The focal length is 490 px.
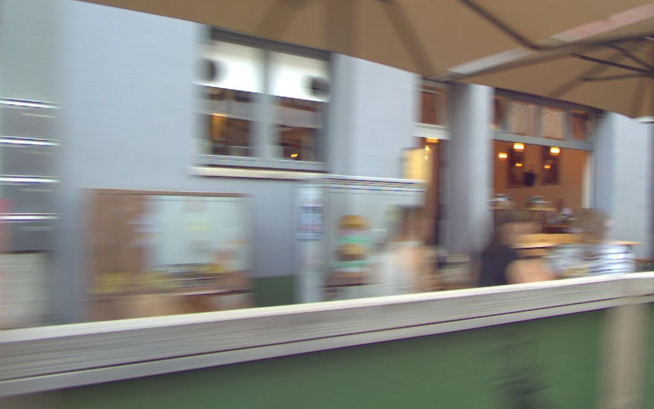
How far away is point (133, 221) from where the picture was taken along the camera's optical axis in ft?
15.3

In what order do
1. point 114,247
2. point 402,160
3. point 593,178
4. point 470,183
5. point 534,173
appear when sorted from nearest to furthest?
point 114,247, point 402,160, point 470,183, point 593,178, point 534,173

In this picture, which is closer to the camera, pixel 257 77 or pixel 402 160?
pixel 257 77

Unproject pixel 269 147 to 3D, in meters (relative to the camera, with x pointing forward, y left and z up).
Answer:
(5.98, 0.70, 0.67)

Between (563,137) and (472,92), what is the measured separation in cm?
269

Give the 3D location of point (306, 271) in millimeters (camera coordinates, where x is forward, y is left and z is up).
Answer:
(5520, 227, -727)

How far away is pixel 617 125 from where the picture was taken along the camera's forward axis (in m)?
8.87

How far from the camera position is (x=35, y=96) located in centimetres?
453

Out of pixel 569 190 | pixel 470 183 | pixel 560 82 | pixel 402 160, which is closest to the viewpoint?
pixel 560 82

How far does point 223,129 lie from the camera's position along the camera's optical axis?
10.4 meters

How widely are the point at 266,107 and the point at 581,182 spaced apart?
22.1 ft

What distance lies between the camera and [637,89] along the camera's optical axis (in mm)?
5693

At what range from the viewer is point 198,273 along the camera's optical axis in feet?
16.1

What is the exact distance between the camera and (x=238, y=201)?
16.8 feet

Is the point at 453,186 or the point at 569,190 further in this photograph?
the point at 569,190

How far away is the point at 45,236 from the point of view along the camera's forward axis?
4626 millimetres

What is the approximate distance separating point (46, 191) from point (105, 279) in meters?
0.95

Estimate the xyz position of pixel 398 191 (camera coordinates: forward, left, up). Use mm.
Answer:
(5850, -869, 146)

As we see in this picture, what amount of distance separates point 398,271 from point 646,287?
52.7 inches

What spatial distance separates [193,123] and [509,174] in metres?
9.02

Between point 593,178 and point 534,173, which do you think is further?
point 534,173

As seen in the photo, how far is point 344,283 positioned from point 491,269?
314cm

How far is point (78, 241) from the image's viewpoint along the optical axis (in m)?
4.52
